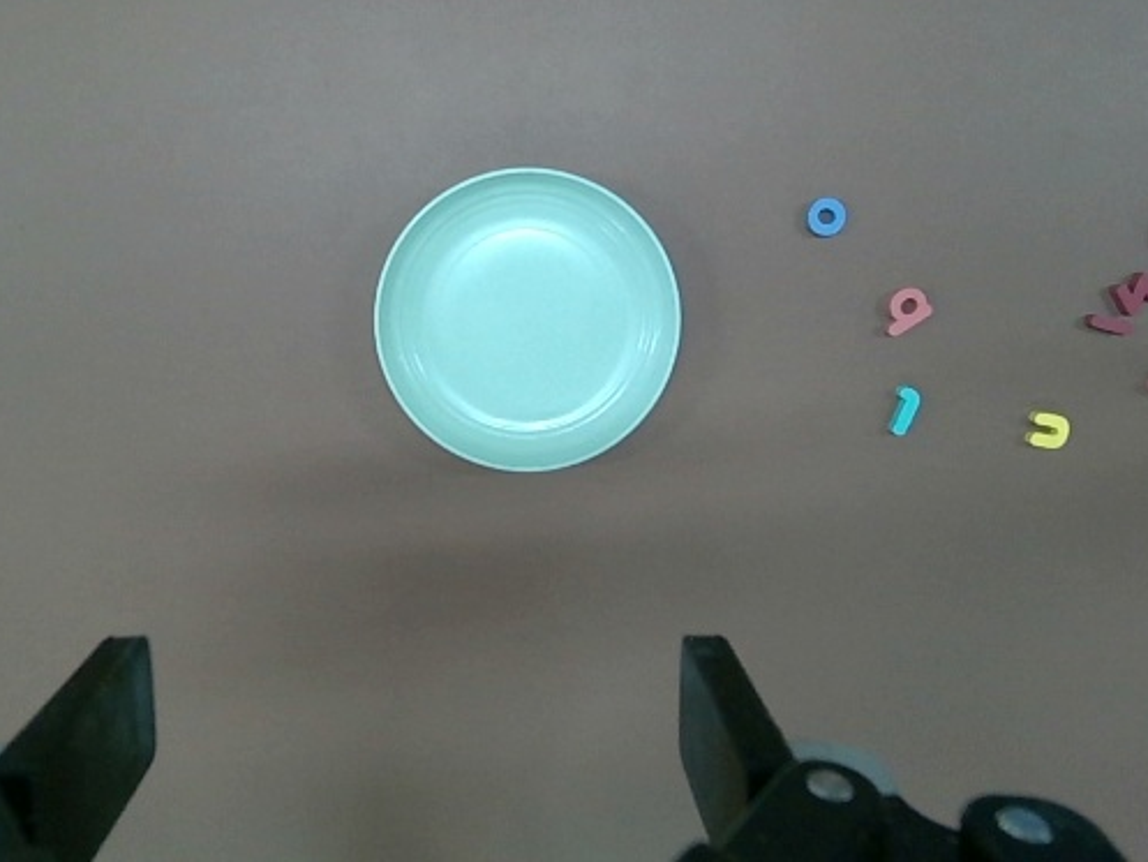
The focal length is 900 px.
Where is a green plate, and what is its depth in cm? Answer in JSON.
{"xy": [527, 294], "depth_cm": 59.5}
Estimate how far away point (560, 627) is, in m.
0.623
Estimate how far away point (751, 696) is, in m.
0.125
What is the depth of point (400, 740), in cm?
63.3
